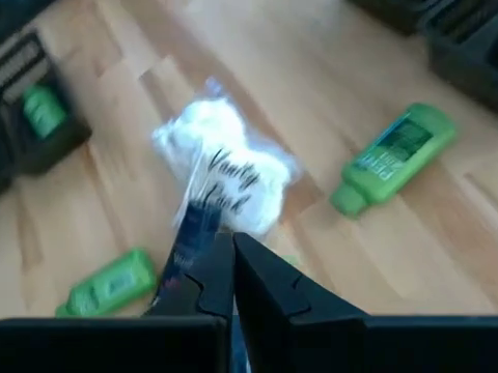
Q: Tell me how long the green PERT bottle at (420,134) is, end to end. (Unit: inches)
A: Approx. 4.0 inches
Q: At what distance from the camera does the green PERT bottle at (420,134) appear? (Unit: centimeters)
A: Approx. 23.8 centimeters
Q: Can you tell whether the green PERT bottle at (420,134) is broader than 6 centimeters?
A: No
